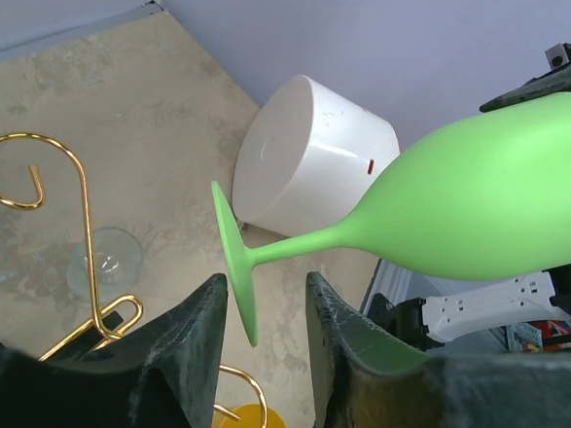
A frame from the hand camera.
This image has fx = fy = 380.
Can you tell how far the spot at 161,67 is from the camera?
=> It's 71.2 cm away.
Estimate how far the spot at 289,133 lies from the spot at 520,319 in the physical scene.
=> Estimated: 40.8 cm.
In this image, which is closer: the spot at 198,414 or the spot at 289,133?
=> The spot at 198,414 is closer.
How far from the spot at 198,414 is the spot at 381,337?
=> They're about 5.1 cm apart.
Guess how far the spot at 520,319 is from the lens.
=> The depth is 50.9 cm.
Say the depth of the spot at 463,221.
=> The camera is 15.3 cm from the spot at 463,221.
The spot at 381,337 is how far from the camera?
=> Depth: 8.2 cm.
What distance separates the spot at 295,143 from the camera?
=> Roughly 51.2 cm.
